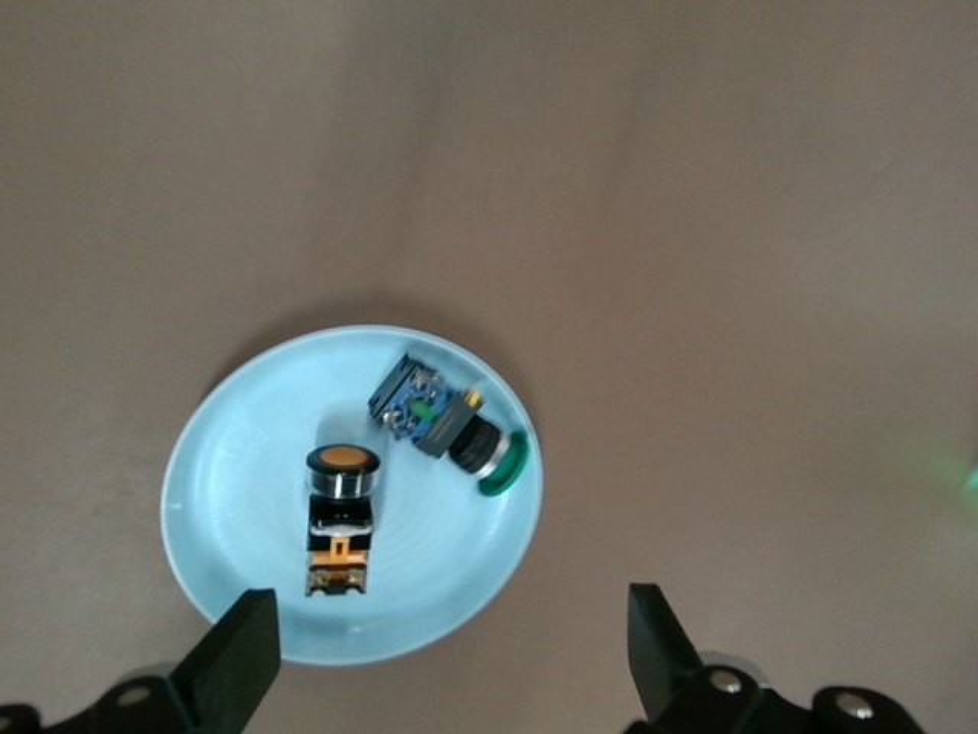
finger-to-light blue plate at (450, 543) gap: 6.9 inches
